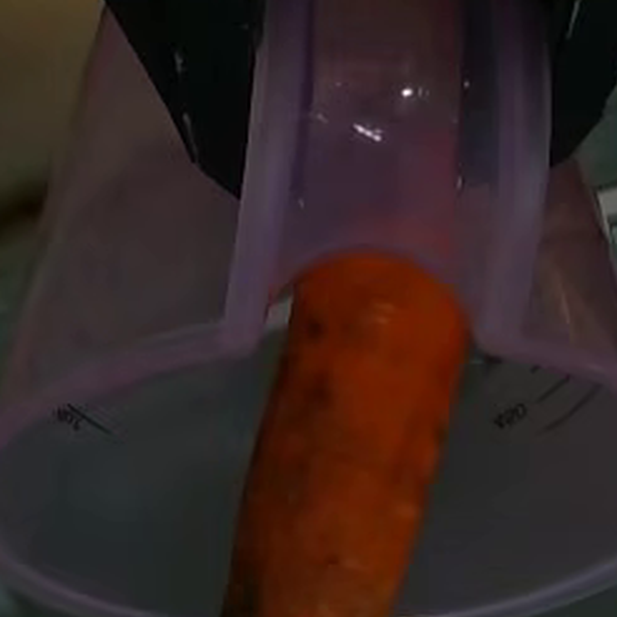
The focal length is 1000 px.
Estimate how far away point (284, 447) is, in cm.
9.1
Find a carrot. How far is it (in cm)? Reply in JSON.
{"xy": [374, 347], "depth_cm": 8.4}
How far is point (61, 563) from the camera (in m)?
0.13
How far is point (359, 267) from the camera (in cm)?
8.3
